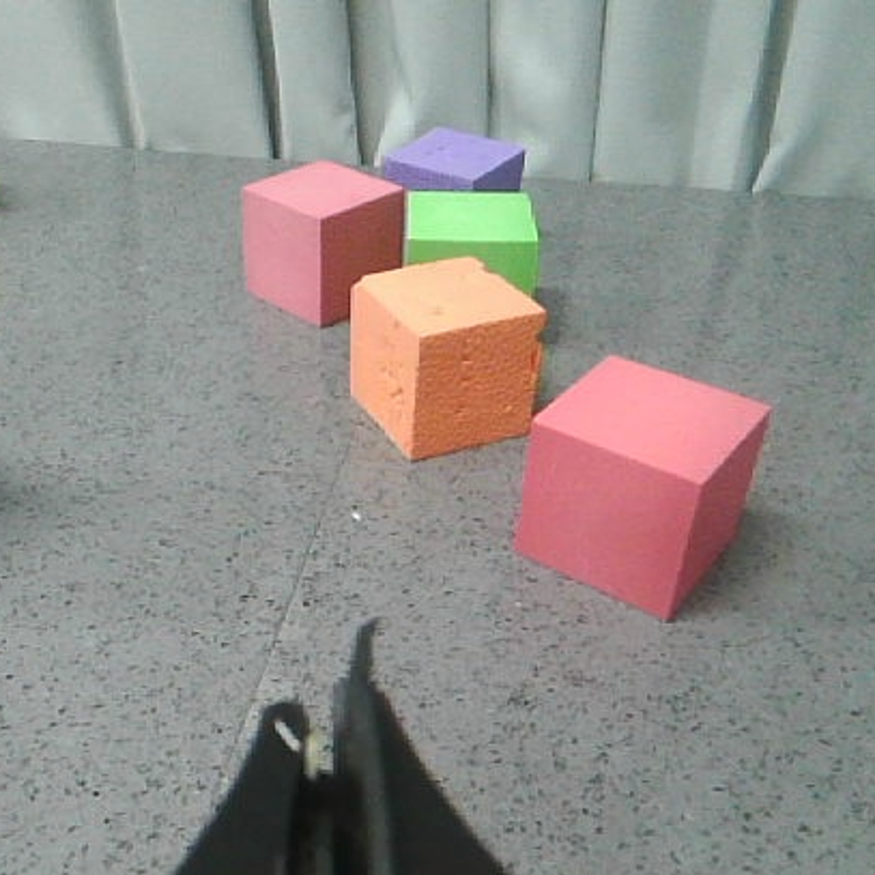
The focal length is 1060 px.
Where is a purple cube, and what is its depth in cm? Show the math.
Pixel: (452, 160)
Edges: (385, 159), (523, 159)
Apparent span = 523 - 385 = 138 px
Physical span ~ 7.7 cm
Depth = focal length * physical span / apparent span = 1060 * 7.7 / 138 = 59.1 cm
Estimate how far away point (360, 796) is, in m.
0.092
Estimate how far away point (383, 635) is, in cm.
36.8
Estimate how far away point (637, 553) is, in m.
0.365
